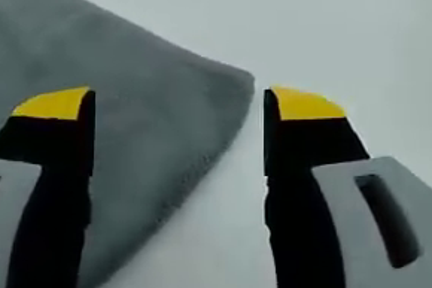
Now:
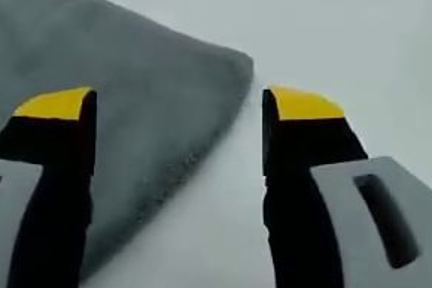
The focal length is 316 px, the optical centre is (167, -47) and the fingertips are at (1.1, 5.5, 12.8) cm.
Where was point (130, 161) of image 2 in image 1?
[136, 175]
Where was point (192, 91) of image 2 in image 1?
[196, 107]
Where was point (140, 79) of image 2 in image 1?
[146, 94]
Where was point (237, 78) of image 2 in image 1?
[239, 93]
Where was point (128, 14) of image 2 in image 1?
[132, 27]
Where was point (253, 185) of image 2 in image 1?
[253, 194]
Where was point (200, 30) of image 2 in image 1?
[201, 47]
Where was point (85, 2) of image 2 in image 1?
[88, 14]
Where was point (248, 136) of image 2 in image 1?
[246, 149]
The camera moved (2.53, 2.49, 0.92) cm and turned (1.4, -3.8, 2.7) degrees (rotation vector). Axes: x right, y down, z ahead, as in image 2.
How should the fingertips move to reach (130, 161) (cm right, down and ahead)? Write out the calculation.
Same point in image 1: (136, 175)
Lens distortion: too large to triangulate
Depth by eye ≈ 17.5 cm
Right of the camera ≈ -2.5 cm
Down from the camera ≈ 13.9 cm
From the fingertips = (right, down, depth) − fingertips = (-2.5, 13.9, 17.5) − (1.1, 5.5, 12.8) = (-3.6, 8.4, 4.7) cm
Between the fingers? no
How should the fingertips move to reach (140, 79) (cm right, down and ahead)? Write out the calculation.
Same point in image 1: (146, 94)
Lens distortion: large, but it has little effect on this depth
Without the rotation = (146, 94) rotated by (-1.4, 3.8, -2.7) degrees = (174, 103)
Disparity in x = 174 − 140 = 34 px
Pixels from centre = 174 − 167 = 7 px
Depth = (focal length × move right − pixels from centre × move ahead) / disparity = (316 × 2.53 − 7 × 0.92) / 34 = (799.48 − 6.44) / 34 = 793.04 / 34 = 23.3 cm
Right of the camera ≈ -2.1 cm
Down from the camera ≈ 9.9 cm
From the fingertips = (right, down, depth) − fingertips = (-2.1, 9.9, 23.3) − (1.1, 5.5, 12.8) = (-3.2, 4.4, 10.5) cm
Between the fingers? no
